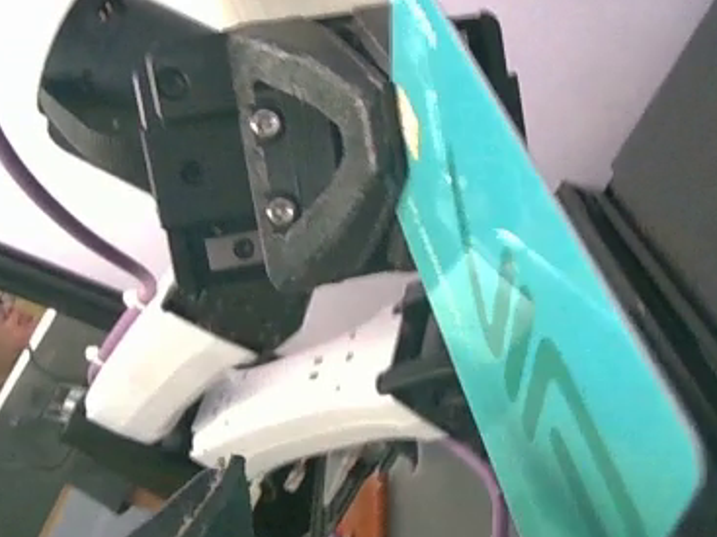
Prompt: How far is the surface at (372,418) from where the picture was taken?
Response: about 16.2 inches

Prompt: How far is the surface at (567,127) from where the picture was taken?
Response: about 26.2 inches

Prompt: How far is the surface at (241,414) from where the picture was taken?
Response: about 18.9 inches

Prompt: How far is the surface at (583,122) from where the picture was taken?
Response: about 26.1 inches

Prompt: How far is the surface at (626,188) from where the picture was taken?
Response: about 22.5 inches

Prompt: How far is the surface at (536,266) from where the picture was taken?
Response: about 3.0 inches

